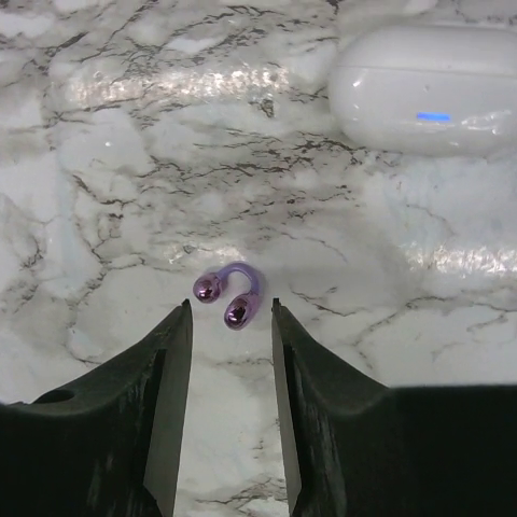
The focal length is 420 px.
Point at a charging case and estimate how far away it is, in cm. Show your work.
Position in the image: (433, 91)
Opposite edges: (437, 26), (437, 155)
Apparent span = 155 - 26 = 129 px
Real span ≈ 4.0 cm
Depth = focal length * real span / apparent span = 420 * 4.0 / 129 = 13.0 cm
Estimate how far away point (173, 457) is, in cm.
11.5
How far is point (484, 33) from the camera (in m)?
0.128
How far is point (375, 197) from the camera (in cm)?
16.9
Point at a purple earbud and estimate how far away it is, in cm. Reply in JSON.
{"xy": [208, 285], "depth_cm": 18.7}
